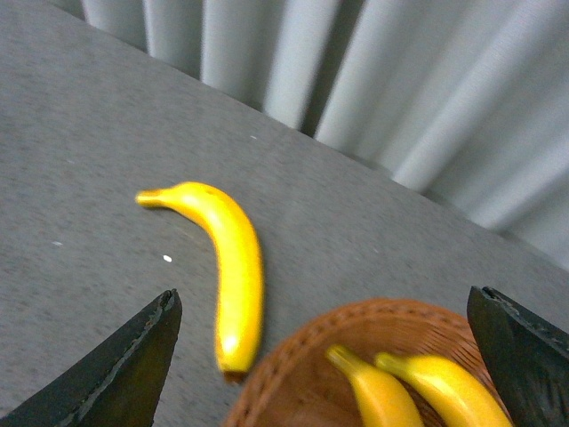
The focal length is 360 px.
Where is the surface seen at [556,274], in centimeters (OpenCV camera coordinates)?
(31.8, 6.6, 41.1)

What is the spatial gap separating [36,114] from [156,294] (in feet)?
0.830

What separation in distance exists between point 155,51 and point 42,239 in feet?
0.978

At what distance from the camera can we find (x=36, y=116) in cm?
37.7

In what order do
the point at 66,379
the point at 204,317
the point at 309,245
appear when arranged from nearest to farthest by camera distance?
the point at 66,379
the point at 204,317
the point at 309,245

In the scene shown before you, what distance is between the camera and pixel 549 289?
395mm

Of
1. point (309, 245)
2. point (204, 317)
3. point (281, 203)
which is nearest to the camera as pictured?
point (204, 317)

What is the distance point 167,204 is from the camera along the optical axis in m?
0.331

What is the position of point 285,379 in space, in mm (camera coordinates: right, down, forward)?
(0, 105, 229)

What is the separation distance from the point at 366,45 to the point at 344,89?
5.5 cm

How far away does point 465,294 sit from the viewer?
0.363 metres

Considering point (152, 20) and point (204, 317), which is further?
point (152, 20)

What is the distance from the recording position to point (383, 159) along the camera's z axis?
0.461m

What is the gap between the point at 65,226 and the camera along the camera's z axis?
1.028 ft

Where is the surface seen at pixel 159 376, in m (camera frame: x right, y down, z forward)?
(-0.031, 0.039, 0.087)

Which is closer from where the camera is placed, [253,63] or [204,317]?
[204,317]

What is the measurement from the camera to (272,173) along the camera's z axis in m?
0.405

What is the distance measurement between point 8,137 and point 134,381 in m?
0.391

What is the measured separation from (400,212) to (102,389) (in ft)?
1.275

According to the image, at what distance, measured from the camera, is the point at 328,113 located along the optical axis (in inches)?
16.79

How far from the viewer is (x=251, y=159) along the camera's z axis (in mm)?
410

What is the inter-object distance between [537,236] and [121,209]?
0.493 m

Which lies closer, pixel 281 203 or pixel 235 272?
pixel 235 272
